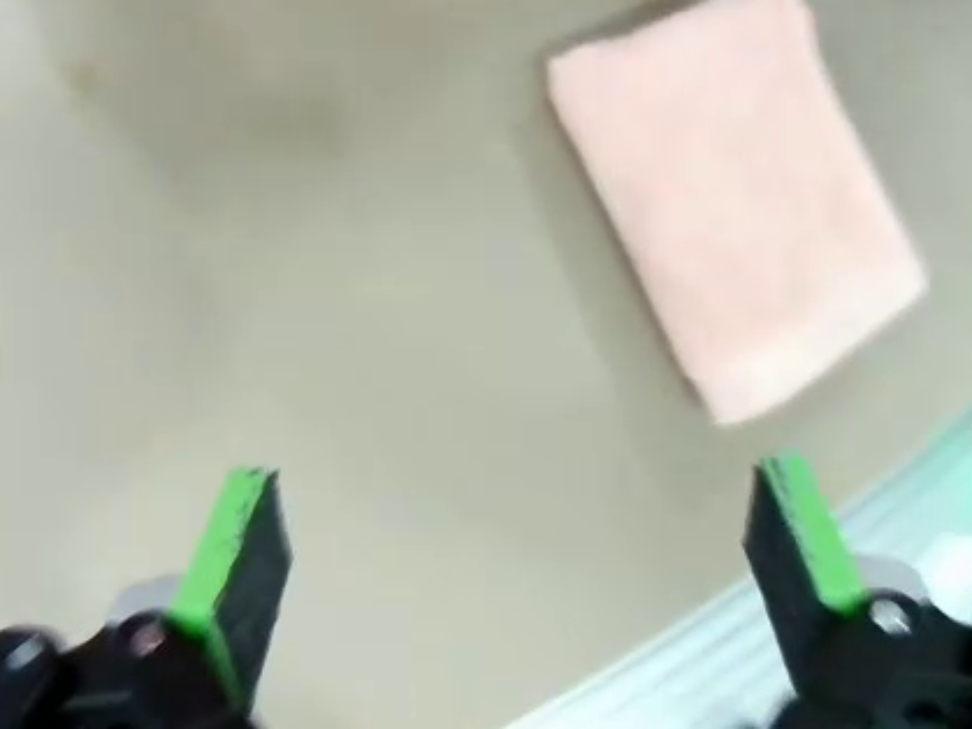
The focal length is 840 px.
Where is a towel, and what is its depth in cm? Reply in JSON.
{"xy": [734, 210], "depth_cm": 53.8}
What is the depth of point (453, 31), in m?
0.552
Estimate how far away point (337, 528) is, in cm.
48.4
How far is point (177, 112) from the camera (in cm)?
49.3
